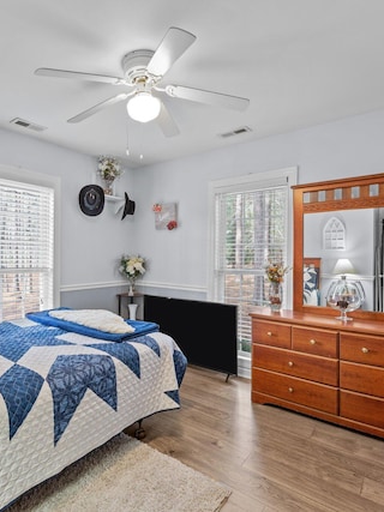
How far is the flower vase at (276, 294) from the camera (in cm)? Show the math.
Edges: (275, 281), (275, 310)
Real size ~ 28.3 cm
Apparent size = 310 - 281 = 29 px
Focal length ~ 330 px
Distance from the camera = focal length * real size / apparent size = 330 * 28.3 / 29 = 322.0 cm
